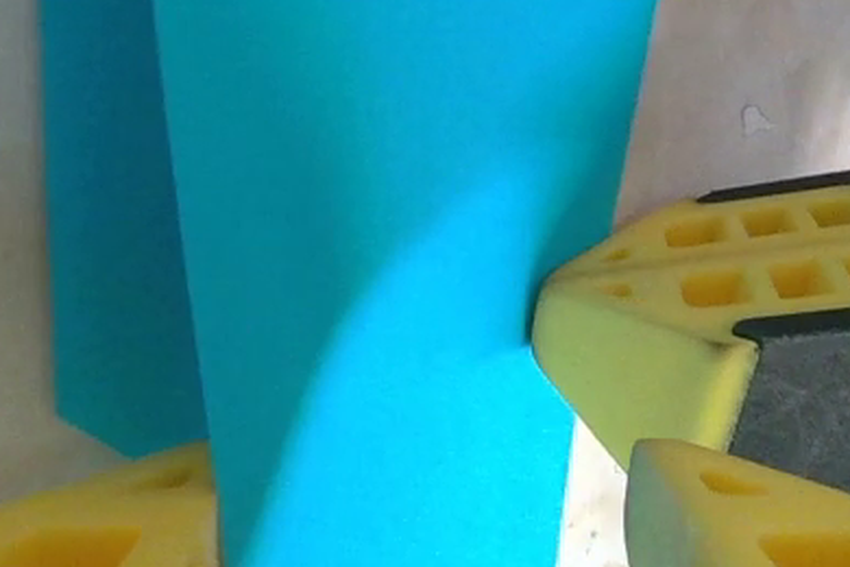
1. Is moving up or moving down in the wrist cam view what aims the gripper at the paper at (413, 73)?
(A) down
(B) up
(B)
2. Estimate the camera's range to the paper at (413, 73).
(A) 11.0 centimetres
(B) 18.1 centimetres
(A)
